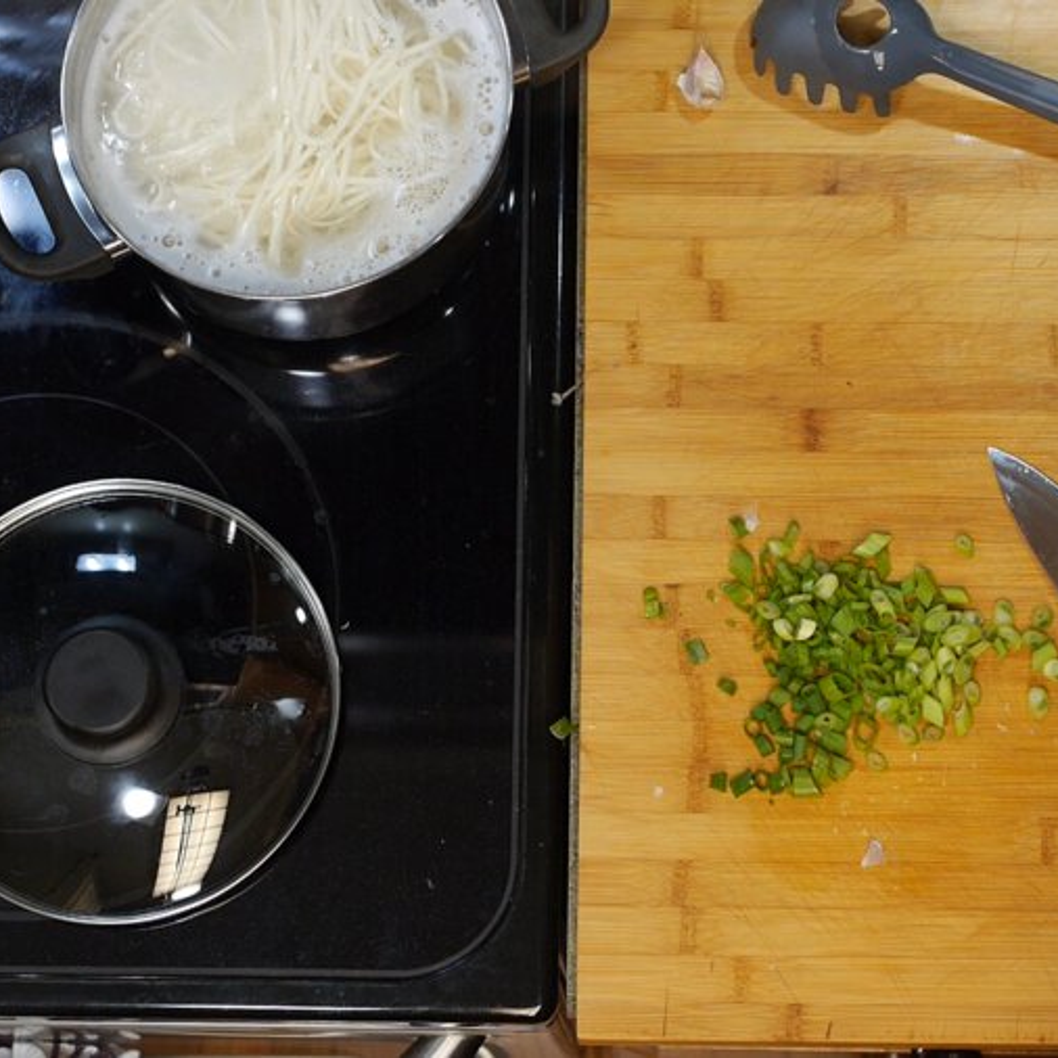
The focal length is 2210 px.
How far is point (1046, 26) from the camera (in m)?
1.030
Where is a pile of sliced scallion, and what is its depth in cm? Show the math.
Location: (864, 657)
Endpoints: (768, 670), (1048, 636)
Span in pixels = √((1048 − 768)² + (670 − 636)²) = 282 px
Actual span ≈ 12.5 cm
Distance = focal length × actual span / span in pixels = 2210 × 12.5 / 282 = 98.0 cm
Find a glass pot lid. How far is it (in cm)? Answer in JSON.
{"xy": [116, 701], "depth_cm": 94.7}
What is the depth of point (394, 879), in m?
0.973
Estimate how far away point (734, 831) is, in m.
0.972
